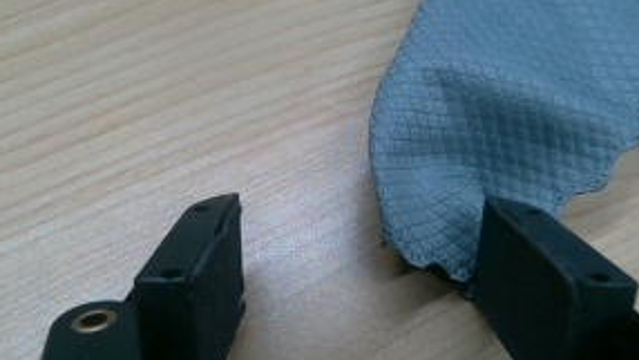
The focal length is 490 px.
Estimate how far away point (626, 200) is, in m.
0.121
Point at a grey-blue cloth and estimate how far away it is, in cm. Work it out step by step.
Position in the image: (550, 54)
Opposite edges: (406, 31), (637, 144)
Span in pixels = √((637 - 406)² + (144 - 31)²) = 257 px
Actual span ≈ 5.2 cm
Distance from the camera = focal length · actual span / span in pixels = 490 · 5.2 / 257 = 9.9 cm
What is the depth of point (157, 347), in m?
0.068
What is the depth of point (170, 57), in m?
0.147
